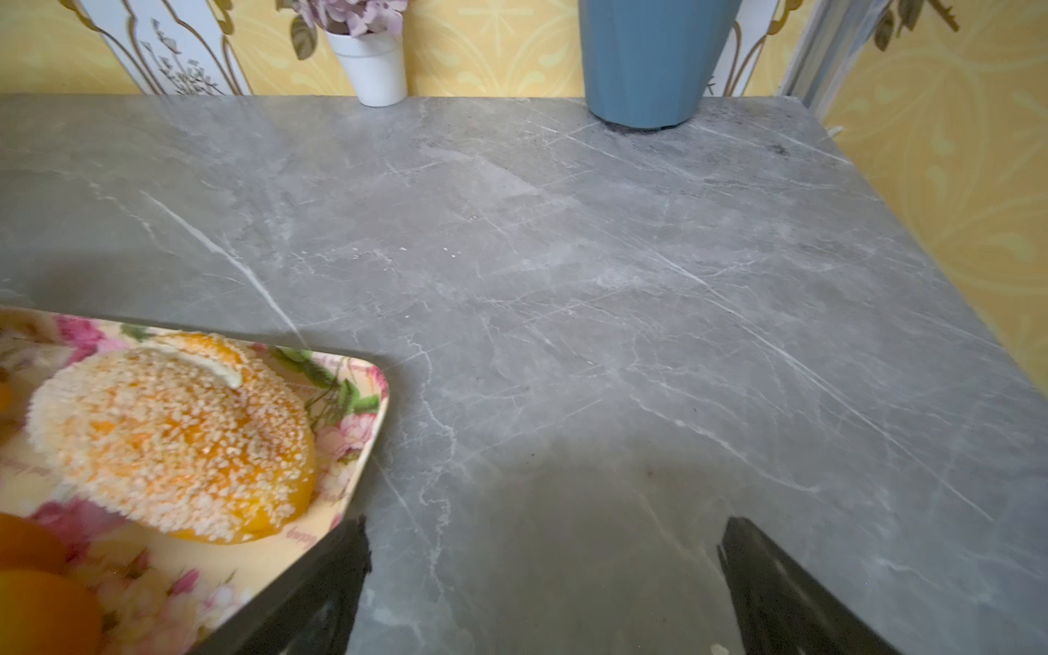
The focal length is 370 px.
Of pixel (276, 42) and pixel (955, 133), pixel (955, 133) is lower.
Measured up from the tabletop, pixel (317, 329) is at 0 in.
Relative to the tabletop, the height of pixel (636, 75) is 2 in.
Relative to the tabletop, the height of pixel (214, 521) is 1 in.
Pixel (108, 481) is 2 in above the tabletop.
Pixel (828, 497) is 0 in above the tabletop.
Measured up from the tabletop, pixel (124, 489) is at 2 in.
